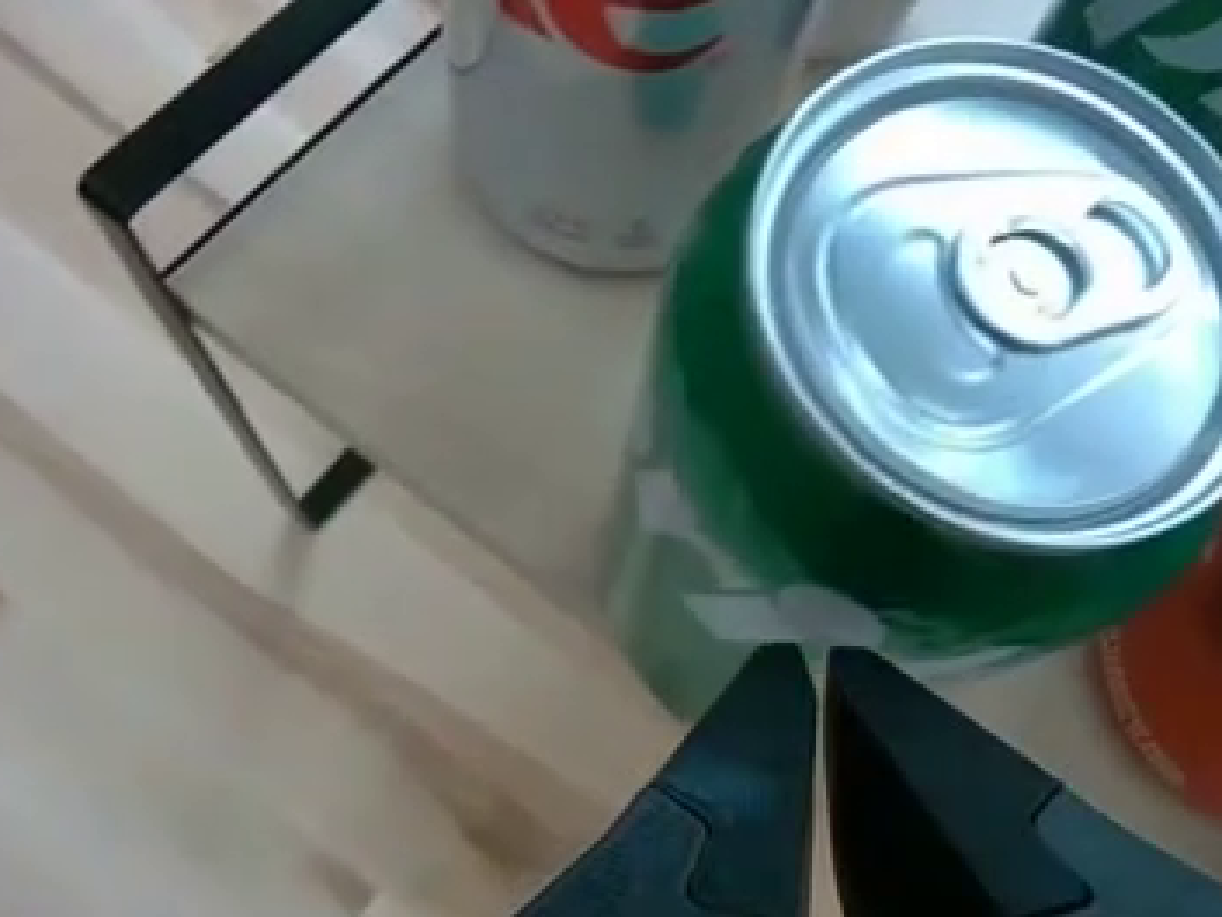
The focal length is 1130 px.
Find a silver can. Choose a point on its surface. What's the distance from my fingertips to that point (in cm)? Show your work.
Where the fingertips would meet: pixel (843, 701), depth ≈ 10.9 cm
Silver can: pixel (626, 1), depth ≈ 15.7 cm
Ahead = object depth − fingertip depth = 15.7 − 10.9 = 4.8 cm
Right of the fingertips ≈ -2.5 cm
Down from the fingertips ≈ -8.9 cm
Total distance = √(ahead² + right² + down²) = √(4.8² + (-2.5)² + (-8.9)²) = 10.4 cm
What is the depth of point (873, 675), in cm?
9.6
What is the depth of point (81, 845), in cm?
31.4
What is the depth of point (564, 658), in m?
0.354
